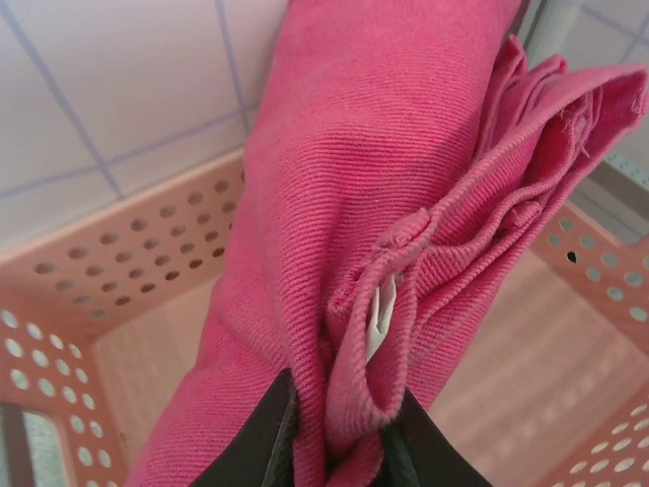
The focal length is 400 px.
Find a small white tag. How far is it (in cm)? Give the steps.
Position in the image: (381, 317)
Opposite edges: (370, 359), (388, 278)
Size in pixels = sqrt((388 - 370)^2 + (359 - 278)^2) = 83 px
Actual size ≈ 1.7 cm
Depth = focal length * actual size / size in pixels = 400 * 1.7 / 83 = 8.2 cm
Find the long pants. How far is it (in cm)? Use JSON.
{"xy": [335, 183], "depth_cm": 9.6}
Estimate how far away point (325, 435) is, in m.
0.081
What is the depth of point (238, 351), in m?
0.108
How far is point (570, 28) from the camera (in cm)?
23.1
